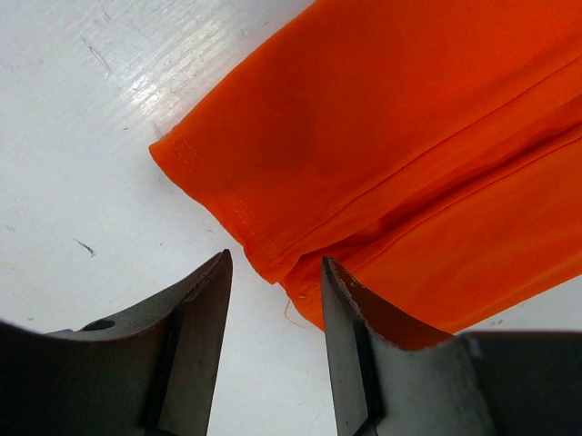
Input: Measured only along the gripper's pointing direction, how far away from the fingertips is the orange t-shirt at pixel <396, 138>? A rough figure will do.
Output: 0.06 m
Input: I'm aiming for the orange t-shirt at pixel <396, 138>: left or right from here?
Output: Right
